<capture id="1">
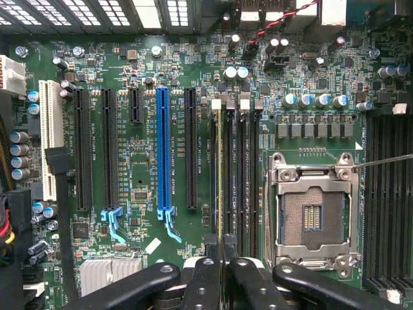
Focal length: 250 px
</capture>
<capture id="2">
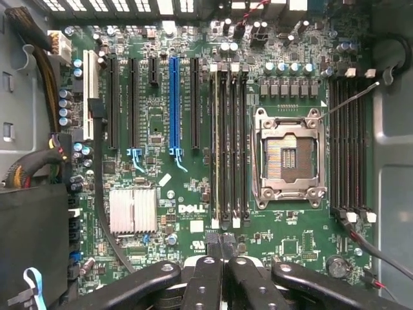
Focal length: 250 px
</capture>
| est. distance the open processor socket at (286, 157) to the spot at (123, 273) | 20cm |
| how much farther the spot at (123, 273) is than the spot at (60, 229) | 4cm |
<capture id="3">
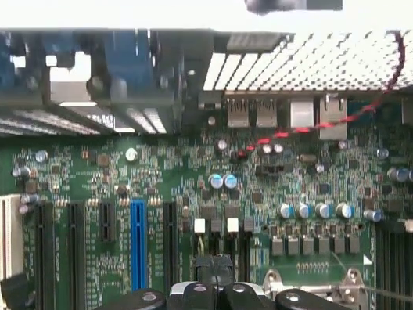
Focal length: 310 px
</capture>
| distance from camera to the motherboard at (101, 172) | 20cm |
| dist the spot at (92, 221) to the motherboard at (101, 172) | 3cm |
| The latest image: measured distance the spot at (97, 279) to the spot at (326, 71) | 18cm |
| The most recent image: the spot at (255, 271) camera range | 21cm |
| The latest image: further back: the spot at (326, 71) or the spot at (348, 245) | the spot at (348, 245) |
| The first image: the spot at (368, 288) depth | 20cm |
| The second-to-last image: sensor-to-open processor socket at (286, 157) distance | 26cm |
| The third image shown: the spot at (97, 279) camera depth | 20cm |
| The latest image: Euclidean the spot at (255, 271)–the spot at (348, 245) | 6cm |
